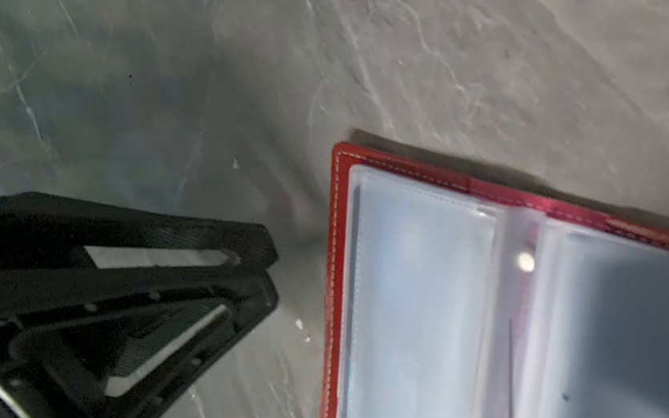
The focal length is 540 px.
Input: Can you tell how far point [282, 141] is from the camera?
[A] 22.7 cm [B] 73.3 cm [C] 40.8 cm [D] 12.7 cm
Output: [A]
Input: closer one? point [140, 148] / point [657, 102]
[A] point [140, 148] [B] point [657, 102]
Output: [B]
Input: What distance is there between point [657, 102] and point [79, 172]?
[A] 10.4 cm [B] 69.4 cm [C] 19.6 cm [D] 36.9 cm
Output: [D]
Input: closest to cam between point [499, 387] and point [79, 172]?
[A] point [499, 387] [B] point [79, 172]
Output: [A]
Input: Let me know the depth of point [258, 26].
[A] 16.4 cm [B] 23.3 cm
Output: [B]
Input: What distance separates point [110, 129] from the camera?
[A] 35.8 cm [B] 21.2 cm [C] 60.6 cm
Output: [A]
